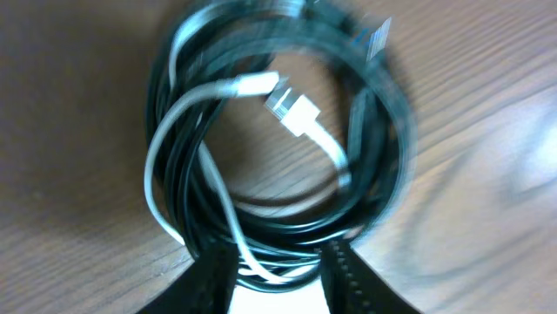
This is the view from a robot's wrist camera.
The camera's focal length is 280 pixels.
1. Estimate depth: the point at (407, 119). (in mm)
171 millimeters
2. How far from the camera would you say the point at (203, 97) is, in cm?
12.8 centimeters
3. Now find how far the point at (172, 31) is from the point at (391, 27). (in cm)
12.3 centimeters
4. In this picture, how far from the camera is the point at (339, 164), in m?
0.160 meters
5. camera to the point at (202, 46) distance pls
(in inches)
5.4 inches
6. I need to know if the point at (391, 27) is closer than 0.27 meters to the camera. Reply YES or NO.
YES
